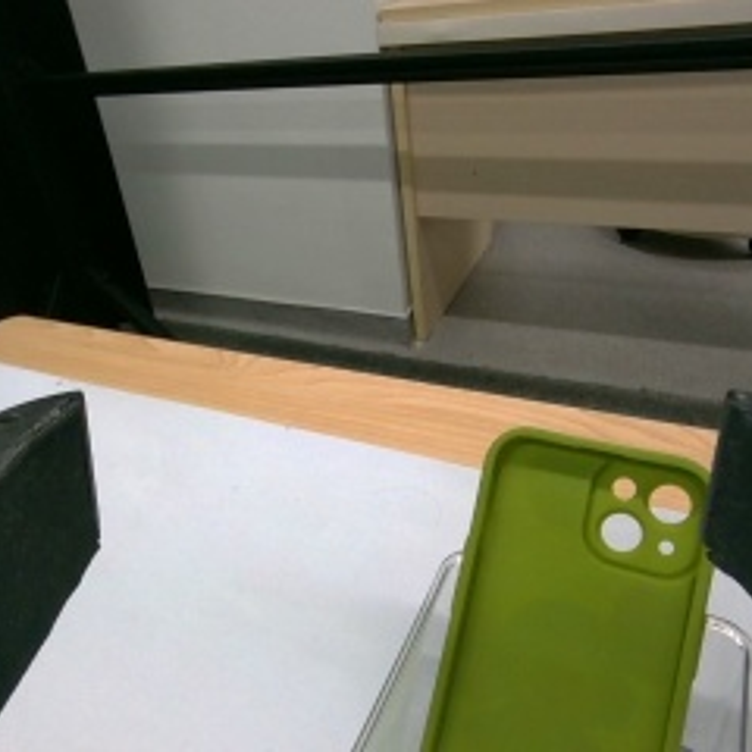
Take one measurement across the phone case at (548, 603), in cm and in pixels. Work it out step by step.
Real size ≈ 7.5 cm
Opposite edges: (457, 585), (700, 633)
Apparent size = √((700 − 457)² + (633 − 585)²) = 248 px
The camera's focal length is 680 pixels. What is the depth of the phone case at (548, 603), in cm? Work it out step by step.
Distance = focal length × real size ÷ apparent size = 680 × 7.5 ÷ 248 = 20.6 cm
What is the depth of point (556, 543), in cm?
23.1
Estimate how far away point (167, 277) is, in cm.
193.4
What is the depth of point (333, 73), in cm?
105.1
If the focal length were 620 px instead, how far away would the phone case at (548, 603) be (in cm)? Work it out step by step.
Distance = focal length × real size ÷ apparent size = 620 × 7.5 ÷ 248 = 18.8 cm
